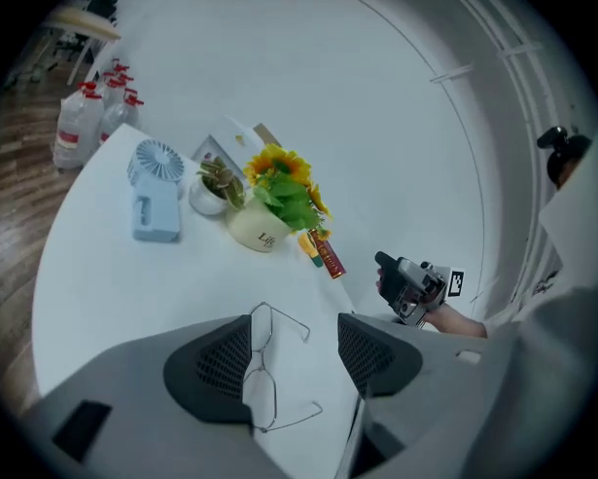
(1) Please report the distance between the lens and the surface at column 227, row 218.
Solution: about 9 inches
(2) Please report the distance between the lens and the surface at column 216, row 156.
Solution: about 20 inches
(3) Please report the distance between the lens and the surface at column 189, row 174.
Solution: about 8 inches
